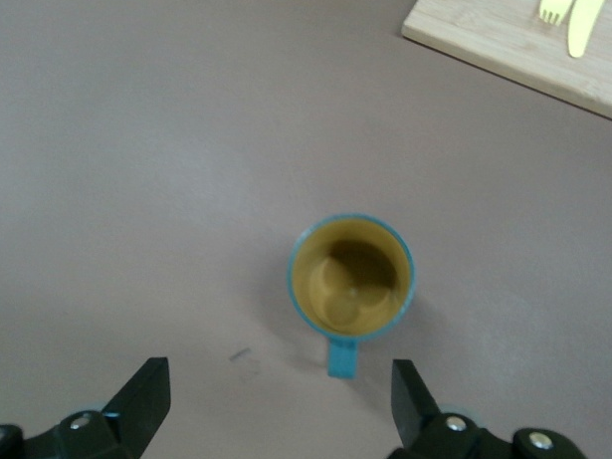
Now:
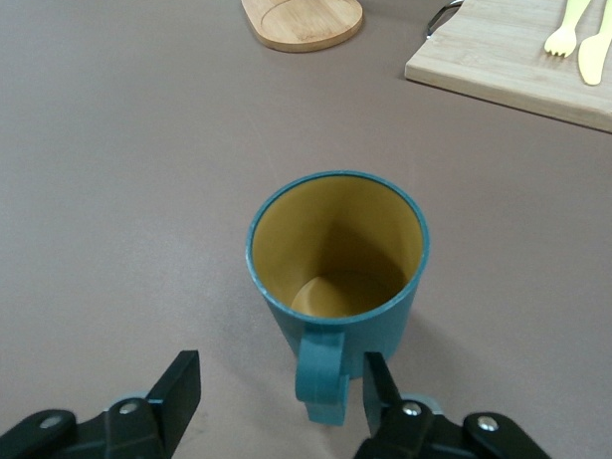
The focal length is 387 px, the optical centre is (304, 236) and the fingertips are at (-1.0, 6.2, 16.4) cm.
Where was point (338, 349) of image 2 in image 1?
[355, 350]
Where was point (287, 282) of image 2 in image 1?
[307, 270]
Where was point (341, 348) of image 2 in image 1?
[357, 349]
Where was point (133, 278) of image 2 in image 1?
[174, 257]
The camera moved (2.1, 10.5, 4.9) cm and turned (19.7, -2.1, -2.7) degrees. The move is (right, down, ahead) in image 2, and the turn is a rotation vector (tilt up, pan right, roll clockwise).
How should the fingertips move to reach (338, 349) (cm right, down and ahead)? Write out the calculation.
Match in image 1: (355, 350)
Lens distortion: small
With the camera's turn undone = (355, 350) rotated by (-19.7, 2.1, 2.7) degrees = (371, 523)
Disparity in y = 523 - 349 = 174 px
Pixels from centre = 523 - 236 = 287 px
Depth = (focal length · move down - pixels from centre · move ahead) / disparity = (387 · 10.5 - 287 · 4.9) / 174 = (4063.5 - 1406.3) / 174 = 2657.2 / 174 = 15.3 cm
Right of the camera = (x - centre x) · depth / focal length = (338 - 304) · 15.3 / 387 = 1.3 cm
Down from the camera = (y - centre y) · depth / focal length = (349 - 236) · 15.3 / 387 = 4.5 cm
From the fingertips = (right, down, depth) - fingertips = (1.3, 4.5, 15.3) - (-1.0, 6.2, 16.4) = (2.3, -1.7, -1.1) cm
Between the fingers? maybe
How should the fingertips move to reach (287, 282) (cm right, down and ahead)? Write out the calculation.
Match in image 1: (307, 270)
Lens distortion: small
With the camera's turn undone = (307, 270) rotated by (-19.7, 2.1, 2.7) degrees = (317, 415)
Disparity in y = 415 - 282 = 133 px
Pixels from centre = 415 - 236 = 179 px
Depth = (focal length · move down - pixels from centre · move ahead) / disparity = (387 · 10.5 - 179 · 4.9) / 133 = (4063.5 - 877.1) / 133 = 3186.4 / 133 = 24.0 cm
Right of the camera = (x - centre x) · depth / focal length = (287 - 304) · 24.0 / 387 = -1.1 cm
Down from the camera = (y - centre y) · depth / focal length = (282 - 236) · 24.0 / 387 = 2.9 cm
From the fingertips = (right, down, depth) - fingertips = (-1.1, 2.9, 24.0) - (-1.0, 6.2, 16.4) = (-0.1, -3.3, 7.6) cm
Between the fingers? no
